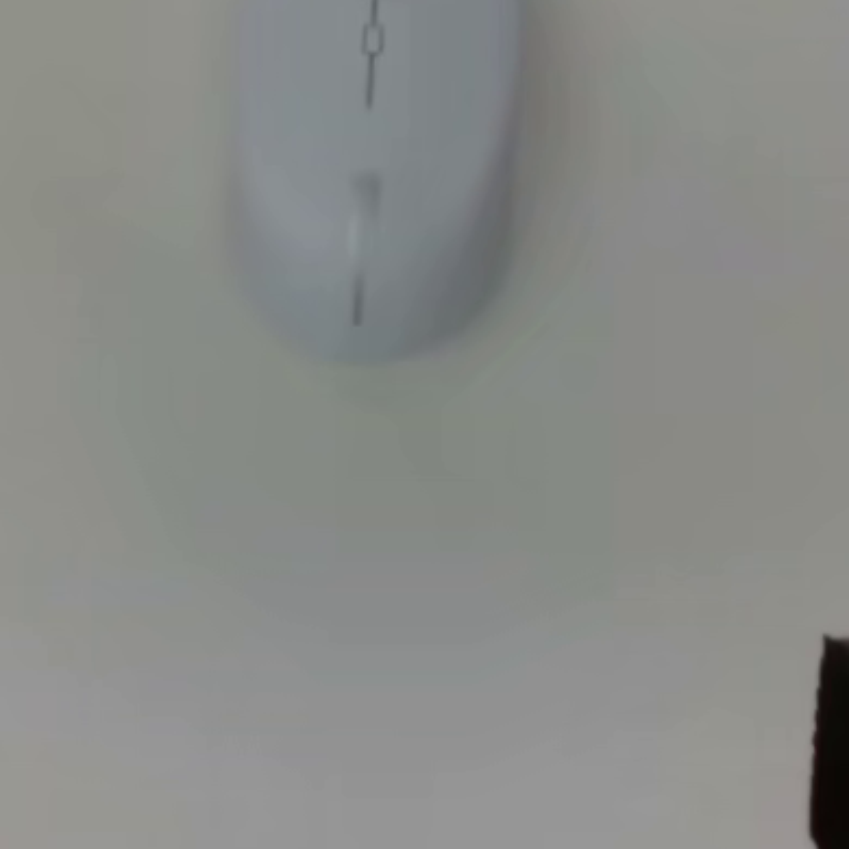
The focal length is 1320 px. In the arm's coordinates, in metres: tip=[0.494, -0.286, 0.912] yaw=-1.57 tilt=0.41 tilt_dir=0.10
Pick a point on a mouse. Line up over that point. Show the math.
Mouse: pixel (375, 109)
Where the gripper would land: (357, 528)
Offset right in the image ≈ 0.003 m
Offset up in the image ≈ 0.088 m
Image right, in the arm's axes = (cos(yaw), sin(yaw)) = (cos(-1.57), sin(-1.57)) = (0.001, -1.000)
Image up, in the arm's axes = (-sin(yaw), cos(yaw)) = (1.000, 0.001)
Move = offset right × image right + offset up × image up = 0.003 × (0.001, -1.000) + 0.088 × (1.000, 0.001) = (0.088, -0.003) m
New position = tip + move = (0.494, -0.286) + (0.088, -0.003) = (0.582, -0.289) m
Distance to move = √(0.088² + (-0.003)²) = 0.088 m
Lined up already (within 0.02 m)? 0.088 ≥ 0.02, so no
